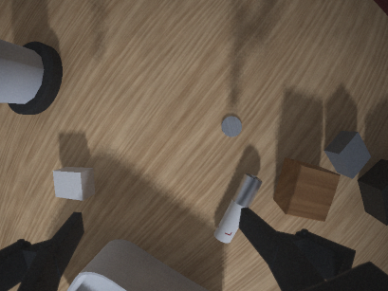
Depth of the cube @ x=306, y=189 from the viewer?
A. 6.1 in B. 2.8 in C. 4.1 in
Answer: A
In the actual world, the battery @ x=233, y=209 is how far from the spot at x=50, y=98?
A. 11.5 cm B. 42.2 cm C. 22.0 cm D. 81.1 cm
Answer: C
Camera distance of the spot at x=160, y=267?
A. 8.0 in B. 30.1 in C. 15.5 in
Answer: A
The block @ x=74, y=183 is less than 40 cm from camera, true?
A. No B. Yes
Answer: B
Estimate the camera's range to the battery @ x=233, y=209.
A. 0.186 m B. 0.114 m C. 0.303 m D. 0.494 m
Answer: A
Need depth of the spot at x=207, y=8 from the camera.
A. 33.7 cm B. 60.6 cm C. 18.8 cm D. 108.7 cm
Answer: C
